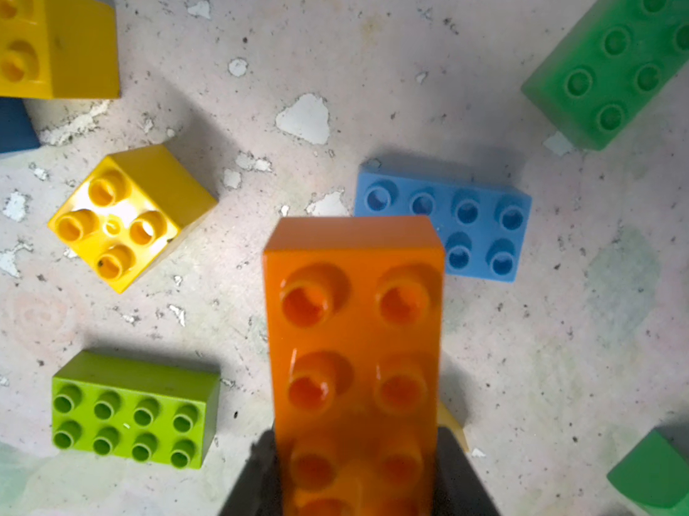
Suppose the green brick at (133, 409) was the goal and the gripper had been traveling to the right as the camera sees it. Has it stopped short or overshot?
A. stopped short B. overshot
B
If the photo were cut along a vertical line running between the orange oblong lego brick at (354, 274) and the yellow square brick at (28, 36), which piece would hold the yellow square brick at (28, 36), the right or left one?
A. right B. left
B
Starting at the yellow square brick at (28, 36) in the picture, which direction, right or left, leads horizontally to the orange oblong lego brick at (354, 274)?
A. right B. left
A
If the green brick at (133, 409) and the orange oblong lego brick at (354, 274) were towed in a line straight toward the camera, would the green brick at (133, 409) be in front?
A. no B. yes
A
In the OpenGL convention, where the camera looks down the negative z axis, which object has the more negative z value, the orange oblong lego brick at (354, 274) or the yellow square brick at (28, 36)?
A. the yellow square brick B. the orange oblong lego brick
A
